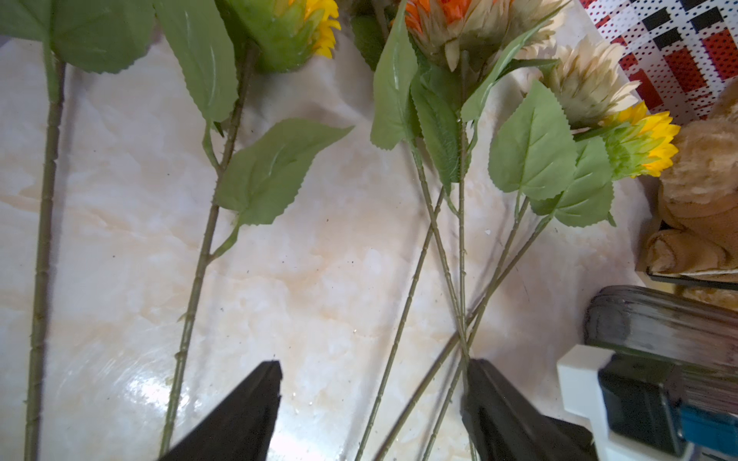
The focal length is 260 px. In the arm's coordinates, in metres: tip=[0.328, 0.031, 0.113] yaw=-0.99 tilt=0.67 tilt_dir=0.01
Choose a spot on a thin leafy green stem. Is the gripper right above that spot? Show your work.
Thin leafy green stem: at (429, 234)
Going straight down, the gripper lands at: (318, 312)
Offset right in the picture: about 0.096 m
Offset up in the picture: about 0.054 m
Picture right, in the arm's axes = (cos(yaw), sin(yaw)) = (cos(-0.99), sin(-0.99)) = (0.549, -0.836)
Picture up, in the arm's axes = (-sin(yaw), cos(yaw)) = (0.836, 0.549)
Move = offset right * picture right + offset up * picture up = 0.096 * (0.549, -0.836) + 0.054 * (0.836, 0.549) = (0.098, -0.051) m
New position = tip + move = (0.328, 0.031) + (0.098, -0.051) = (0.426, -0.020) m
Length of the move = sqrt(0.098^2 + (-0.051)^2) = 0.110 m
Lined up (within 0.02 m)? 0.110 >= 0.02, so no
